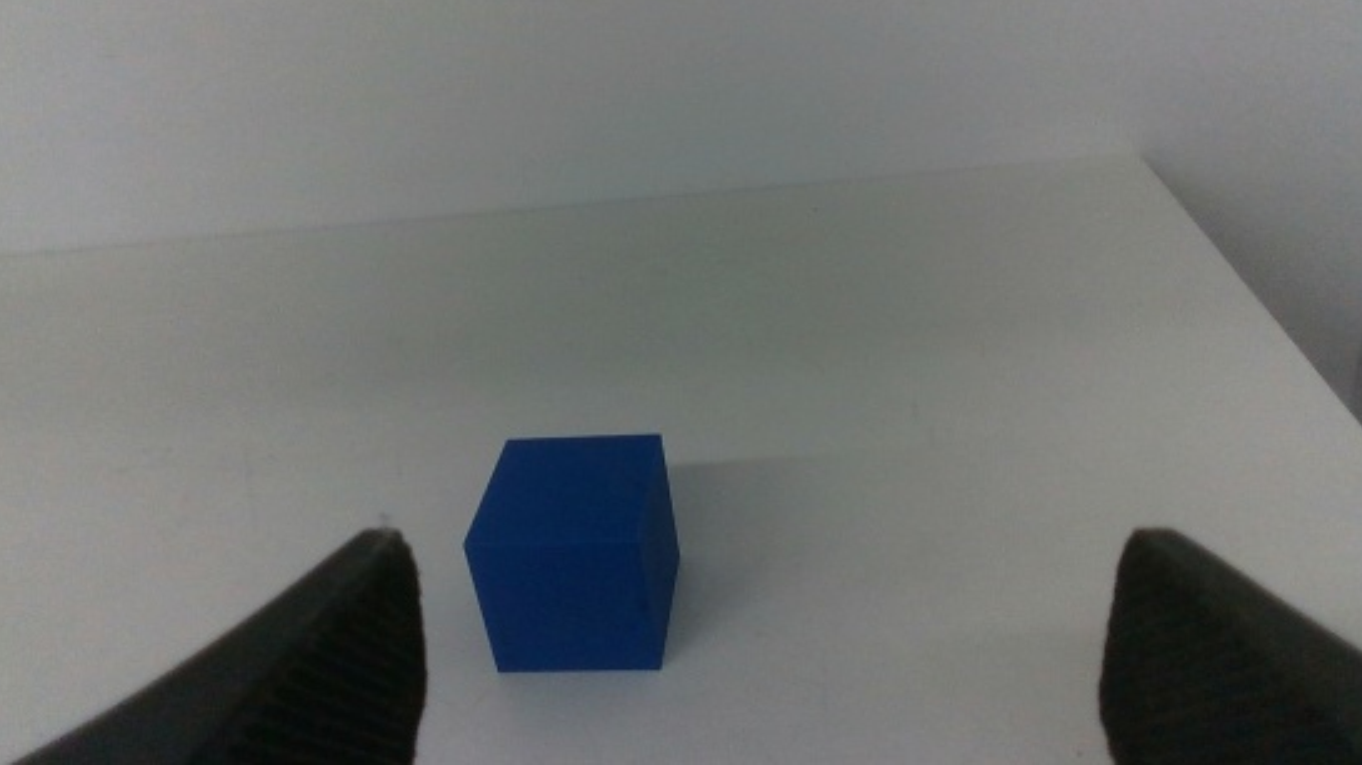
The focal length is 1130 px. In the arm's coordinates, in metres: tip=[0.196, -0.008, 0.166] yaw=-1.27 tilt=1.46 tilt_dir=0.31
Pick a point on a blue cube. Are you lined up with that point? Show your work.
Blue cube: pixel (573, 528)
Going straight down, the gripper lands: below the picture
Gap right in the picture ≈ -0.054 m
Gap up in the picture ≈ 0.160 m
Picture right, in the arm's axes = (cos(yaw), sin(yaw)) = (cos(-1.27), sin(-1.27)) = (0.296, -0.955)
Picture up, in the arm's axes = (-sin(yaw), cos(yaw)) = (0.955, 0.296)
Move = gap right × picture right + gap up × picture up = -0.054 × (0.296, -0.955) + 0.160 × (0.955, 0.296) = (0.137, 0.099) m
Target = tip + move = (0.196, -0.008) + (0.137, 0.099) = (0.333, 0.091) m
Length of the move = √(0.137² + 0.099²) = 0.169 m
Lined up (within 0.02 m)? 0.169 ≥ 0.02, so no
